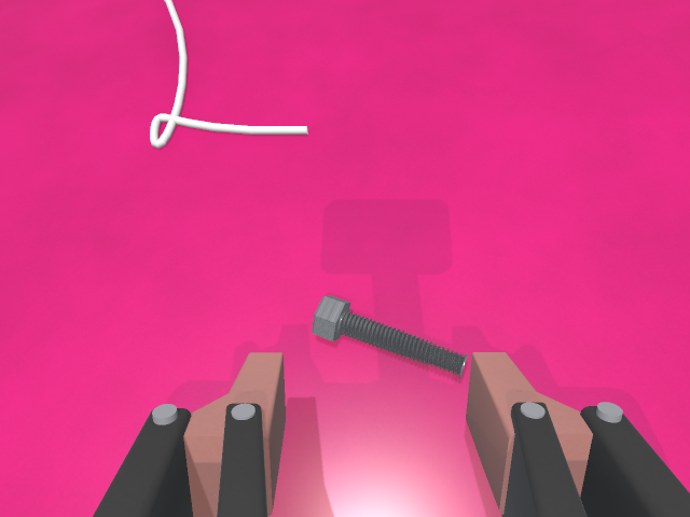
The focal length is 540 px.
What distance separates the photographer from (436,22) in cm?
25.5

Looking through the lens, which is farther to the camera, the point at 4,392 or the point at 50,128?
the point at 50,128

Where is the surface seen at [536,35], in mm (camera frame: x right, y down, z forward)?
(87, -101, 246)

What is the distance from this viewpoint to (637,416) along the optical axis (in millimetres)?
157

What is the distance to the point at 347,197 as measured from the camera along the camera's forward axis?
20.5cm

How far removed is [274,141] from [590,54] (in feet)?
0.468

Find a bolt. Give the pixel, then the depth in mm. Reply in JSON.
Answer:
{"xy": [382, 337], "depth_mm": 164}

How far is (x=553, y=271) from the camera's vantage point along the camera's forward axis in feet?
0.600

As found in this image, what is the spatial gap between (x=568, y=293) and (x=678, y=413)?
0.150 feet

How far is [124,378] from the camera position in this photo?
17.3 cm

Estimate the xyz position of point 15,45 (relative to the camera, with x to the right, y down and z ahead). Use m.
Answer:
(-0.161, -0.104, 0.265)

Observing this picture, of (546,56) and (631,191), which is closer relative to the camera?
(631,191)

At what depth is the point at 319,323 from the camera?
167 millimetres

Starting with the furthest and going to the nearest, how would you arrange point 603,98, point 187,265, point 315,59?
1. point 315,59
2. point 603,98
3. point 187,265

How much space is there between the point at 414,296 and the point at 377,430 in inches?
1.80

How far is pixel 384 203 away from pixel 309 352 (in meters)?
0.064

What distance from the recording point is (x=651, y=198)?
0.196 metres

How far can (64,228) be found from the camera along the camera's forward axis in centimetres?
20.5
